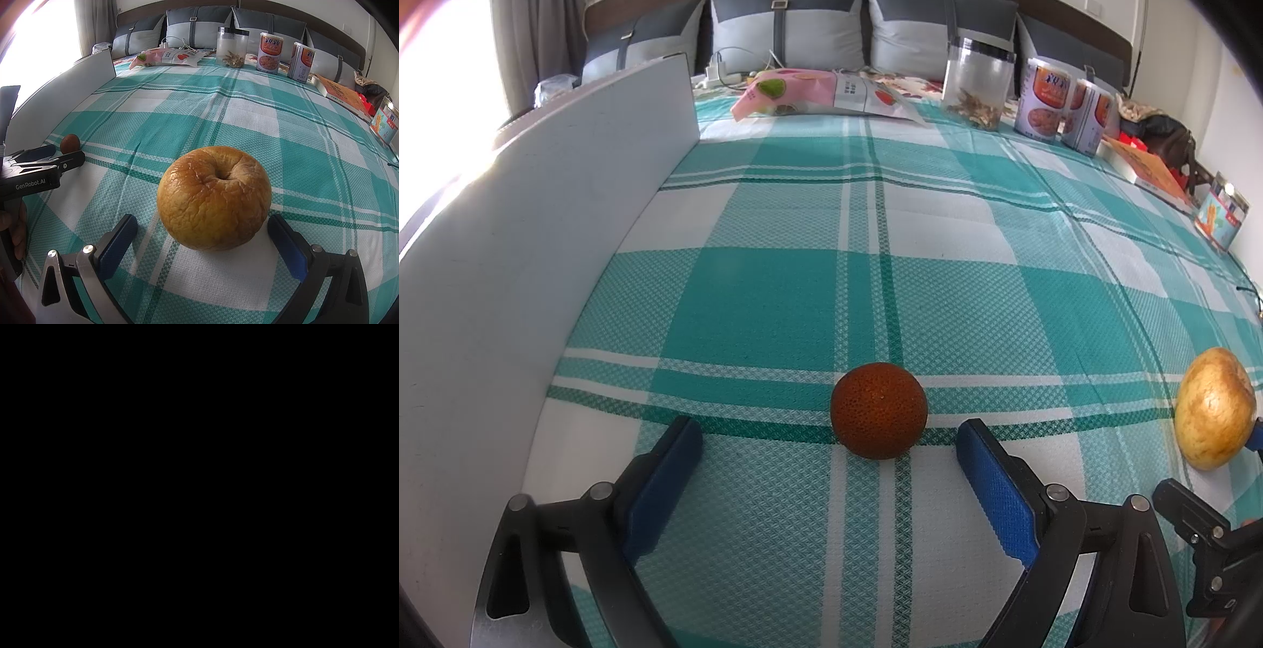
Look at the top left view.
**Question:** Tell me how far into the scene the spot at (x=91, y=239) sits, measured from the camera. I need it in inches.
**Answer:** 3.7 in.

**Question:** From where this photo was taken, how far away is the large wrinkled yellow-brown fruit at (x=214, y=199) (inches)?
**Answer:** 2.6 in.

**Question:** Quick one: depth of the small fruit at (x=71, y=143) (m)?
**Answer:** 0.142 m.

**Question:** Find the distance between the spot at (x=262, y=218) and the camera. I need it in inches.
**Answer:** 2.8 in.

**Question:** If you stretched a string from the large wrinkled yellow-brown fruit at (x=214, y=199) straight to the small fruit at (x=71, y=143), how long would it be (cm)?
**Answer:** 19.6 cm.

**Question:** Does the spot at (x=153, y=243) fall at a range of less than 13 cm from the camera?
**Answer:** Yep.

